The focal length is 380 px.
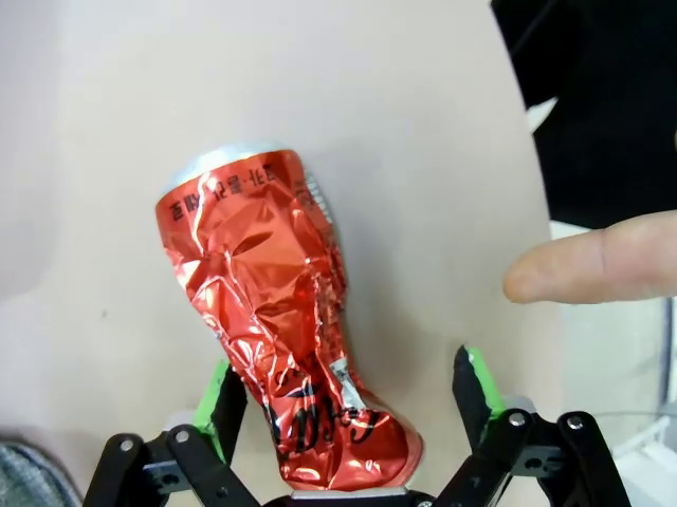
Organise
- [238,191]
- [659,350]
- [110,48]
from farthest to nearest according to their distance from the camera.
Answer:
1. [659,350]
2. [110,48]
3. [238,191]

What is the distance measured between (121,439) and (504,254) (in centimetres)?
15.6

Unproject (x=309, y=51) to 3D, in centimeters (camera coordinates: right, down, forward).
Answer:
(-1.1, -8.9, 14.7)

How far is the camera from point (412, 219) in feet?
0.499

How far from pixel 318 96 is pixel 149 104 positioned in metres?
0.074

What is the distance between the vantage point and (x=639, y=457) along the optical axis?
1.167 m

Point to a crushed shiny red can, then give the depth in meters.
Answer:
(280, 318), 0.107 meters

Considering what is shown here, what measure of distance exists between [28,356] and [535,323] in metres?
0.249

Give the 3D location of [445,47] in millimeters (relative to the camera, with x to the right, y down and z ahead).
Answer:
(49, -96, 149)

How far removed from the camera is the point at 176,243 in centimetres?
10.6

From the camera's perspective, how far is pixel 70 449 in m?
0.152

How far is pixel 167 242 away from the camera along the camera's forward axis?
108 mm

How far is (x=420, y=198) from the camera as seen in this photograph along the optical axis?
152mm

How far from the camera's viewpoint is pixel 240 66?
0.479ft

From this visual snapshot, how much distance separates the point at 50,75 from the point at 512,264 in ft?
0.797

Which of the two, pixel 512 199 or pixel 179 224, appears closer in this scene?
pixel 179 224

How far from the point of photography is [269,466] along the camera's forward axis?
0.156 metres

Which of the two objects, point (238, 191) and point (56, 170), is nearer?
point (238, 191)
